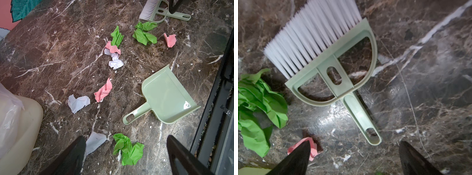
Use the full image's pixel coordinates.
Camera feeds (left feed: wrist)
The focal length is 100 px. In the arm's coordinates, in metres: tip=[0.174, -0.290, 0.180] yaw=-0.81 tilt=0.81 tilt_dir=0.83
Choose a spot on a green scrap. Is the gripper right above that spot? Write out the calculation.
Green scrap: at (127, 149)
Where the gripper would land: (128, 129)
Offset right in the picture ≈ -0.003 m
Offset up in the picture ≈ -0.035 m
Picture right, in the arm's axes = (cos(yaw), sin(yaw)) = (cos(-0.81), sin(-0.81)) = (0.689, -0.724)
Picture up, in the arm's axes = (-sin(yaw), cos(yaw)) = (0.724, 0.689)
Move = offset right × picture right + offset up × picture up = -0.003 × (0.689, -0.724) + (-0.035) × (0.724, 0.689) = (-0.027, -0.022) m
Goal = tip + move = (0.174, -0.290) + (-0.027, -0.022) = (0.147, -0.312) m
Distance to move = √((-0.027)² + (-0.022)²) = 0.035 m
Lined up (within 0.02 m)? 0.035 ≥ 0.02, so no
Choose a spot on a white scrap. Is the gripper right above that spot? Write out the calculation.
White scrap: at (95, 142)
Where the gripper would land: (128, 129)
Offset right in the picture ≈ -0.082 m
Offset up in the picture ≈ -0.027 m
Picture right, in the arm's axes = (cos(yaw), sin(yaw)) = (cos(-0.81), sin(-0.81)) = (0.689, -0.724)
Picture up, in the arm's axes = (-sin(yaw), cos(yaw)) = (0.724, 0.689)
Move = offset right × picture right + offset up × picture up = -0.082 × (0.689, -0.724) + (-0.027) × (0.724, 0.689) = (-0.076, 0.041) m
Goal = tip + move = (0.174, -0.290) + (-0.076, 0.041) = (0.098, -0.249) m
Distance to move = √((-0.076)² + 0.041²) = 0.086 m
Lined up (within 0.02 m)? 0.086 ≥ 0.02, so no
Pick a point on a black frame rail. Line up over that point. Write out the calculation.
Black frame rail: at (215, 93)
Where the gripper would land: (128, 129)
Offset right in the picture ≈ 0.234 m
Offset up in the picture ≈ 0.081 m
Picture right, in the arm's axes = (cos(yaw), sin(yaw)) = (cos(-0.81), sin(-0.81)) = (0.689, -0.724)
Picture up, in the arm's axes = (-sin(yaw), cos(yaw)) = (0.724, 0.689)
Move = offset right × picture right + offset up × picture up = 0.234 × (0.689, -0.724) + 0.081 × (0.724, 0.689) = (0.220, -0.114) m
Goal = tip + move = (0.174, -0.290) + (0.220, -0.114) = (0.394, -0.404) m
Distance to move = √(0.220² + (-0.114)²) = 0.248 m
Lined up to begin with (within 0.02 m)? 0.248 ≥ 0.02, so no
